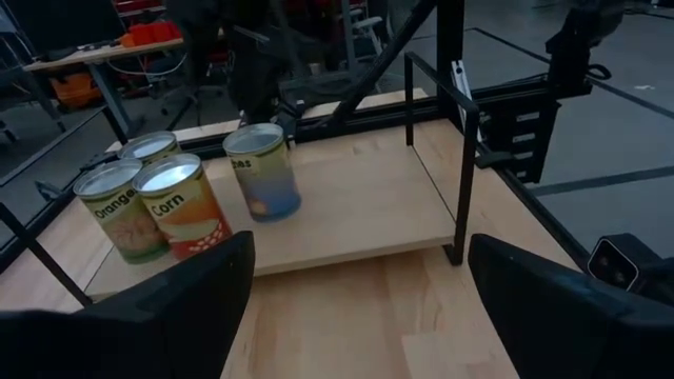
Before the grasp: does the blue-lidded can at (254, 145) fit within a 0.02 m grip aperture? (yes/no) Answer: No
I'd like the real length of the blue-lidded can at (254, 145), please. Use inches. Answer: Estimated 4.4 in.
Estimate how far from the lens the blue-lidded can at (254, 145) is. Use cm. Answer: Maybe 37.2 cm.
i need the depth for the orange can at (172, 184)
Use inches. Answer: Somewhere near 12.6 in.
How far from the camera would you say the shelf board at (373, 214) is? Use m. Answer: I'd say 0.392 m.
